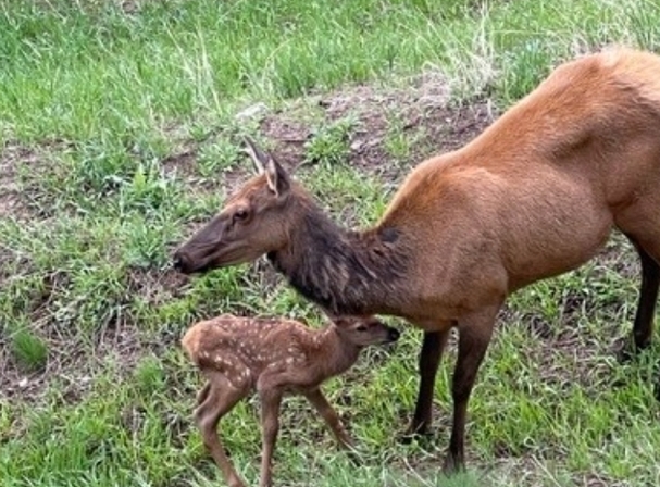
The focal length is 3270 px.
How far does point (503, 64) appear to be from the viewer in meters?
20.2

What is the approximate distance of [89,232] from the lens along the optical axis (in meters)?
18.9

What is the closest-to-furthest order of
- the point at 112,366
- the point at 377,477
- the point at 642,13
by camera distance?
1. the point at 377,477
2. the point at 112,366
3. the point at 642,13

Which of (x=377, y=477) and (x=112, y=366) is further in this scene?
(x=112, y=366)

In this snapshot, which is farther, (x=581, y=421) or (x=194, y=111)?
(x=194, y=111)

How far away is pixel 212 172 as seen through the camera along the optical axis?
19.5m

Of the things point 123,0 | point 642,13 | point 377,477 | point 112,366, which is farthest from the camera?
point 123,0

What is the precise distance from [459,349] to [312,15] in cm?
1109

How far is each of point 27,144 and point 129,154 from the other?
1.03 metres

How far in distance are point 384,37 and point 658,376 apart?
7258mm

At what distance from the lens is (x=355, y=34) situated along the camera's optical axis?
23530 mm

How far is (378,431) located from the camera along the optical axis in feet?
52.1

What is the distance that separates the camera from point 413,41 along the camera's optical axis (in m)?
22.2

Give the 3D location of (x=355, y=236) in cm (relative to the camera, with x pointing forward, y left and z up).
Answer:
(1484, -11, 3)

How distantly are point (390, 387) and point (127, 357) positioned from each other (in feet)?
5.63

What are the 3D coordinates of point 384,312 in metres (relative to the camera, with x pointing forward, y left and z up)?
(14.69, -0.24, -0.31)

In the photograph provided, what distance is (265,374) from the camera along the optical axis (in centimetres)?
1469

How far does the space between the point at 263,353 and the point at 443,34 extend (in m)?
7.87

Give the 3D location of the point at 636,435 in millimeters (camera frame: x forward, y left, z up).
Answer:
(14890, -1395, -873)

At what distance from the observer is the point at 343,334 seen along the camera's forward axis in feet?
48.3

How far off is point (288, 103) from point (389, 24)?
11.2 ft

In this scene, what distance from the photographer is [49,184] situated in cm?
1981
